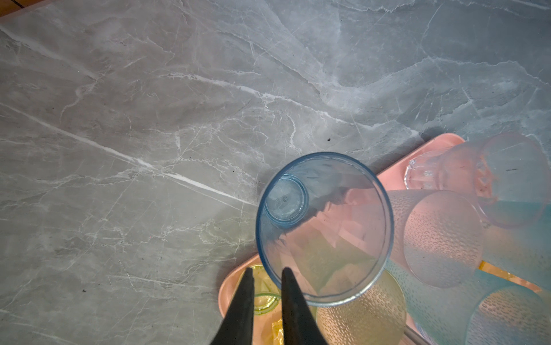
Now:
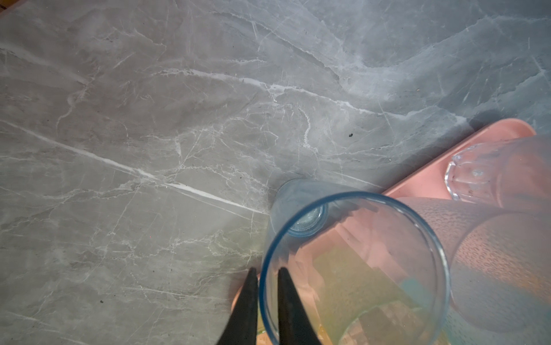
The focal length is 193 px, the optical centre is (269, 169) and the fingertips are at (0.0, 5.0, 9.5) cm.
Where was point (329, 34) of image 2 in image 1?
[311, 57]
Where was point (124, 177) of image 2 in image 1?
[123, 165]
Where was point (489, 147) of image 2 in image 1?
[435, 153]
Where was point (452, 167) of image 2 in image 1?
[409, 170]
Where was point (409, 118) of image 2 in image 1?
[375, 129]
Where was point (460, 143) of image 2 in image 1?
[414, 150]
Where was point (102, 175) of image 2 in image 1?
[100, 162]
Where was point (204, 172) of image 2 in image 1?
[200, 164]
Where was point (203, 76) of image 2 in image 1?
[206, 81]
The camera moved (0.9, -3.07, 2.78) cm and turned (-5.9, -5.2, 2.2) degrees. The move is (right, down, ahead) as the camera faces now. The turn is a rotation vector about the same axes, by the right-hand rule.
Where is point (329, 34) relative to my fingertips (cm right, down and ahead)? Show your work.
Match in image 1: (311, 57)
Lens distortion: small, but non-square pixels can throw off triangulation
Depth by eye ≈ 21.0 cm
Right of the camera ≈ 6.5 cm
Down from the camera ≈ -13.8 cm
From the fingertips = (right, down, depth) − fingertips = (6.5, -13.8, 21.0) − (0.0, 5.0, 9.5) = (6.5, -18.8, 11.5) cm
Between the fingers? no
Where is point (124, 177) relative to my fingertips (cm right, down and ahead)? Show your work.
Match in image 1: (123, 165)
Lens distortion: small
Without the rotation = (123, 165) rotated by (5.9, 5.2, -2.2) degrees = (148, 151)
Disparity in y = 151 − 177 = -26 px
Pixels from centre = 151 − 169 = -18 px
Depth = (focal length × move down − pixels from centre × move ahead) ÷ disparity = (193 × (-3.07) − (-18) × 2.78) ÷ (-26) = (-592.51 − (-50.04)) ÷ (-26) = -542.47 ÷ (-26) = 20.9 cm
Right of the camera = (x − centre x) × depth ÷ focal length = (124 − 269) × 20.9 ÷ 193 = -15.7 cm
Down from the camera = (y − centre y) × depth ÷ focal length = (177 − 169) × 20.9 ÷ 193 = 0.9 cm
From the fingertips = (right, down, depth) − fingertips = (-15.7, 0.9, 20.9) − (0.0, 5.0, 9.5) = (-15.7, -4.1, 11.4) cm
Between the fingers? no
